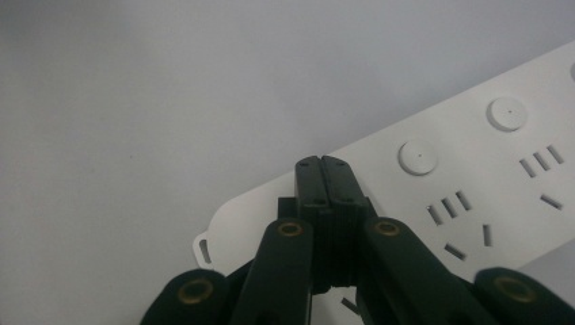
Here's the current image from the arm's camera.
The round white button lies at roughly 12 cm from the camera.
